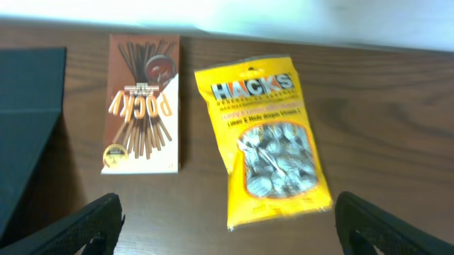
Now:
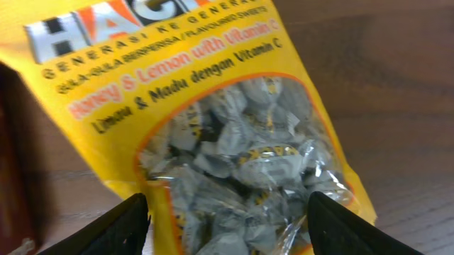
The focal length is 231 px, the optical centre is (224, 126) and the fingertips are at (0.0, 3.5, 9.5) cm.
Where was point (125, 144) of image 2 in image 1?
[235, 134]
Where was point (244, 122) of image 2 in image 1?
[279, 142]
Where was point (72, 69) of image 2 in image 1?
[225, 104]
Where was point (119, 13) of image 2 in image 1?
[241, 87]
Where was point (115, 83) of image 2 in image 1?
[238, 111]
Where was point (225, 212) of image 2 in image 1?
[265, 171]
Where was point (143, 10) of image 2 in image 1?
[250, 88]
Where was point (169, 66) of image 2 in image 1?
[257, 110]
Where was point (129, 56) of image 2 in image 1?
[244, 104]
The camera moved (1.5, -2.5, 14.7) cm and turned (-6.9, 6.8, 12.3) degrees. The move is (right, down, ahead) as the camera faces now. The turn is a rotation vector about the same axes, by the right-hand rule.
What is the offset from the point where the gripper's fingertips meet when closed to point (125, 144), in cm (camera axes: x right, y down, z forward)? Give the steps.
In image 1: (235, 134)
Lens distortion: small
Without the rotation = (235, 134) rotated by (6.9, -6.8, -12.3) degrees = (206, 107)
Parallax in x = 206 - 125 = 81 px
Pixels from centre = 206 - 224 = -18 px
Depth = (focal length * move right - pixels from centre * move ahead) / parallax = (231 * 1.5 - (-18) * 14.7) / 81 = (346.5 - (-264.6)) / 81 = 611.1 / 81 = 7.5 cm
Right of the camera = (x - centre x) * depth / focal length = (125 - 224) * 7.5 / 231 = -3.2 cm
Down from the camera = (y - centre y) * depth / focal length = (144 - 126) * 7.5 / 231 = 0.6 cm
From the fingertips = (right, down, depth) - fingertips = (-3.2, 0.6, 7.5) - (0.0, 3.5, 9.5) = (-3.2, -2.9, -2.0) cm
Between the fingers? no
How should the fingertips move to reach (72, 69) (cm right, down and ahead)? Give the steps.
In image 1: (225, 104)
Lens distortion: small
Without the rotation = (225, 104) rotated by (6.9, -6.8, -12.3) degrees = (190, 79)
Parallax in x = 190 - 72 = 118 px
Pixels from centre = 190 - 224 = -34 px
Depth = (focal length * move right - pixels from centre * move ahead) / parallax = (231 * 1.5 - (-34) * 14.7) / 118 = (346.5 - (-499.8)) / 118 = 846.3 / 118 = 7.2 cm
Right of the camera = (x - centre x) * depth / focal length = (72 - 224) * 7.2 / 231 = -4.7 cm
Down from the camera = (y - centre y) * depth / focal length = (69 - 126) * 7.2 / 231 = -1.8 cm
From the fingertips = (right, down, depth) - fingertips = (-4.7, -1.8, 7.2) - (0.0, 3.5, 9.5) = (-4.7, -5.3, -2.3) cm
Between the fingers? no
